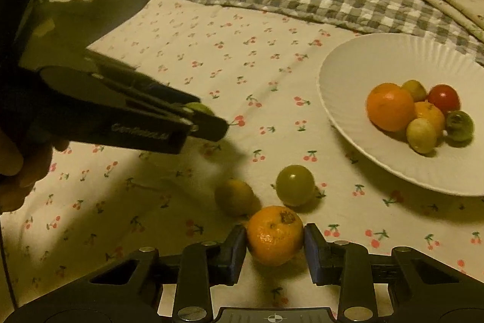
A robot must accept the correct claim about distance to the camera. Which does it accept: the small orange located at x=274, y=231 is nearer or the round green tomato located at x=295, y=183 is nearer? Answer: the small orange is nearer
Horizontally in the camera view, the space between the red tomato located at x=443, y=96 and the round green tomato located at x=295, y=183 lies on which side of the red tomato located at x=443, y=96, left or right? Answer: left
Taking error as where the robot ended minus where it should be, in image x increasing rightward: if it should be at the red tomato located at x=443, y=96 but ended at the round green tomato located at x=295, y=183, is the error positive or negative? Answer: negative
